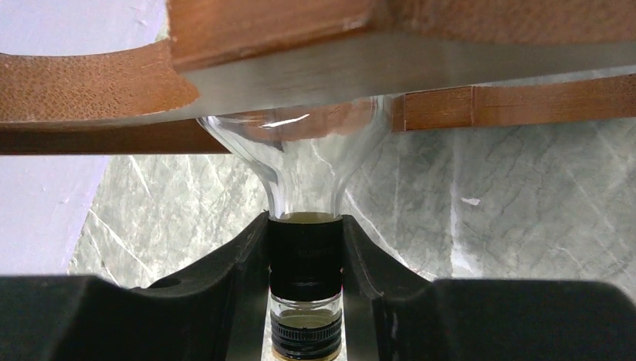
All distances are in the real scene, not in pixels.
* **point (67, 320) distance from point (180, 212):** 24.5 cm
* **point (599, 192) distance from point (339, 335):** 12.4 cm
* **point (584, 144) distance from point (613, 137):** 1.0 cm
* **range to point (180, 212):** 26.4 cm
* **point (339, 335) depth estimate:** 12.8 cm
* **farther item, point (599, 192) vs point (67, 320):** Point (599, 192)
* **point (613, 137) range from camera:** 13.6 cm
